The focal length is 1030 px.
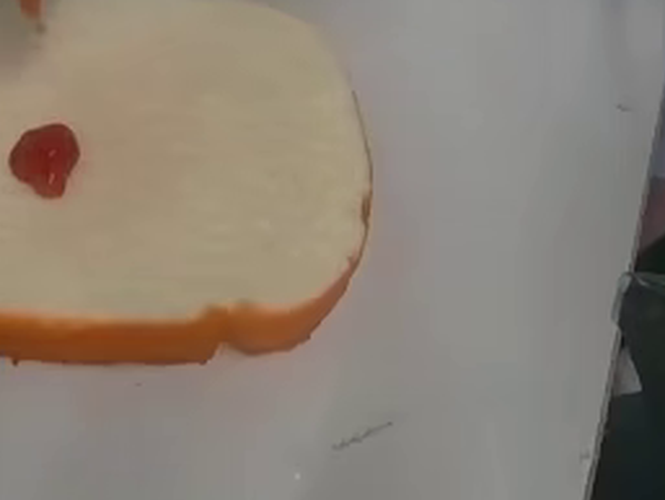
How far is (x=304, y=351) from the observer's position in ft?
0.671

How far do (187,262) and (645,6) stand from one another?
182mm

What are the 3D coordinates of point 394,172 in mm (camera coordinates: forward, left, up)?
(242, -14, 18)

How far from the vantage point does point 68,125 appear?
0.699ft

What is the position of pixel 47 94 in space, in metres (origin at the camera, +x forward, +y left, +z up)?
(0.217, 0.062, 0.034)

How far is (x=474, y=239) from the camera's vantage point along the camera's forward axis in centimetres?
23.5

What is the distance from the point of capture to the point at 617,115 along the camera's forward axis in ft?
0.912

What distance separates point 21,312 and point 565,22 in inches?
7.29

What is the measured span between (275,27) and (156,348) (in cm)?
9.5

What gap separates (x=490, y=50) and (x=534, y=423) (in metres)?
0.114

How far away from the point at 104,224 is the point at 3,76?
46 millimetres

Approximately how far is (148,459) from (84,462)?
0.038ft

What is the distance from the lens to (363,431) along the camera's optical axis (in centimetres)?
19.7

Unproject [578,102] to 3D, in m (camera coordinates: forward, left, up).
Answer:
(0.277, -0.063, 0.039)

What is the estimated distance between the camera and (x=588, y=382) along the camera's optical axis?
218 millimetres

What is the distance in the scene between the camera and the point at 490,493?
196mm

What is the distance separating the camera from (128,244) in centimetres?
19.8

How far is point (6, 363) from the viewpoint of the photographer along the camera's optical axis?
18.4 cm
